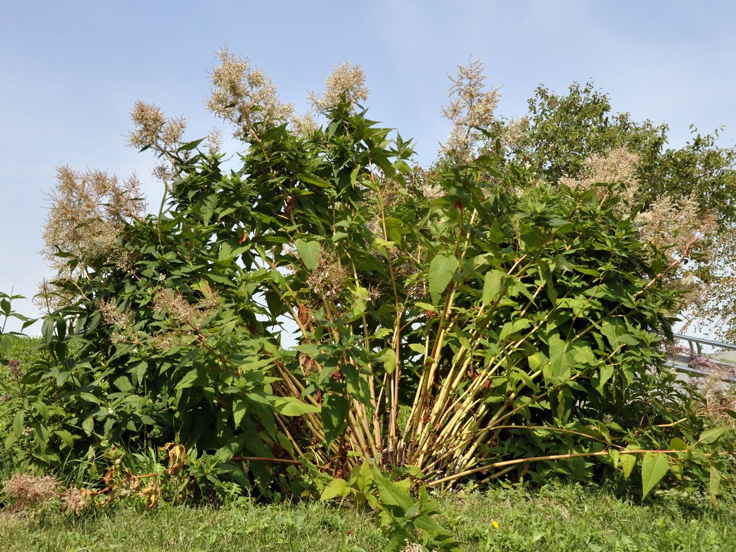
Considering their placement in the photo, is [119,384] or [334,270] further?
[119,384]

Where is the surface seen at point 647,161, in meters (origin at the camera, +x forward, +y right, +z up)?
(18.76, 8.19, 3.35)

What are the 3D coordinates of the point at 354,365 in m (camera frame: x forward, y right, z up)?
(3.57, -0.08, -0.49)

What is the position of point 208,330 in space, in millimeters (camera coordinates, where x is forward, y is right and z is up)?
(3186, -781, -269)

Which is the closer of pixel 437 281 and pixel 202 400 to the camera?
pixel 437 281

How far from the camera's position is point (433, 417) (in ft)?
13.1

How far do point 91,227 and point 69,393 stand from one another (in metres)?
1.00

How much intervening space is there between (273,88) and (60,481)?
2.73 meters

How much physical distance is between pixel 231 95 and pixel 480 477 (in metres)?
3.05

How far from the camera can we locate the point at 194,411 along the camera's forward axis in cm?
383

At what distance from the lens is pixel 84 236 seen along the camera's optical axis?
3942mm

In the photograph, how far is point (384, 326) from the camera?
440 centimetres

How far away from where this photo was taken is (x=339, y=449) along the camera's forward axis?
3.87 m

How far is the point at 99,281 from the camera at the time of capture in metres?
4.08

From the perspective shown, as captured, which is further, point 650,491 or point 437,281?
point 650,491

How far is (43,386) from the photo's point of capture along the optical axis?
3.92 metres

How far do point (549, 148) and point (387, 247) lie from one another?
16984 mm

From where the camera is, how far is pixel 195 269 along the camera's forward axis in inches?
154

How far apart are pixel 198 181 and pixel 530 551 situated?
2.85m

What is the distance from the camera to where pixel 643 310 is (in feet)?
13.3

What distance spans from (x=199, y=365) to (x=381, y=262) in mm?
1369
